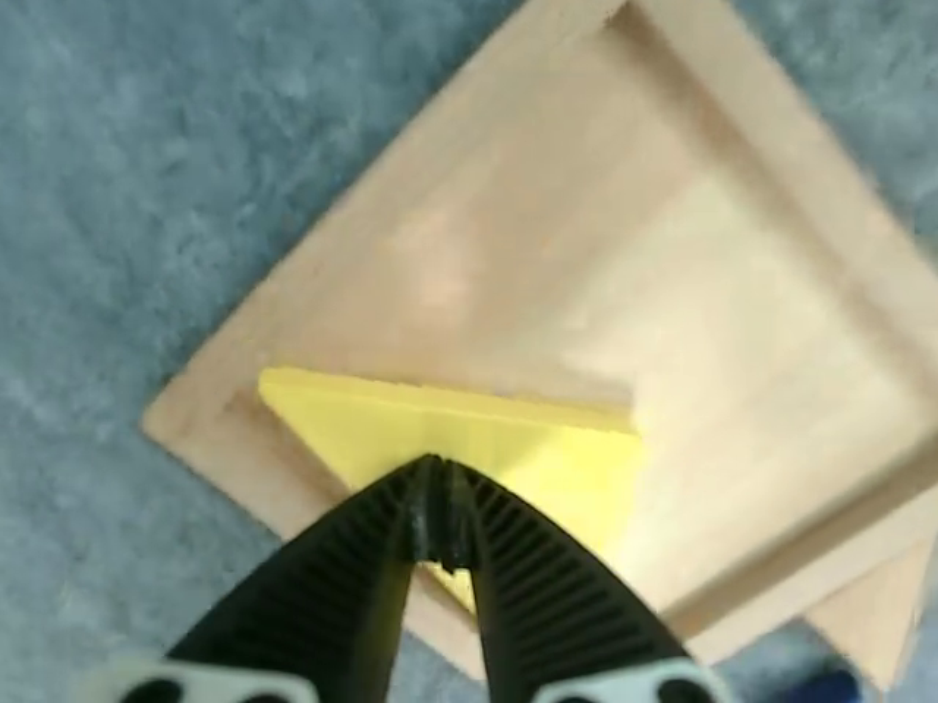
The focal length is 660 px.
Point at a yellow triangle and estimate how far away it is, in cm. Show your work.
Position in the image: (499, 438)
Edge pixels: (257, 392), (631, 491)
Span in pixels = √((631 - 257)² + (491 - 392)²) = 387 px
Actual span ≈ 7.2 cm
Depth = focal length × actual span / span in pixels = 660 × 7.2 / 387 = 12.3 cm
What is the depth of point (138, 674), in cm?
7.0
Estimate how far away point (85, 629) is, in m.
0.155
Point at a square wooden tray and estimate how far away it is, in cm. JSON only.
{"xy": [733, 280], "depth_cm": 11.7}
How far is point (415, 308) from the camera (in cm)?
11.9
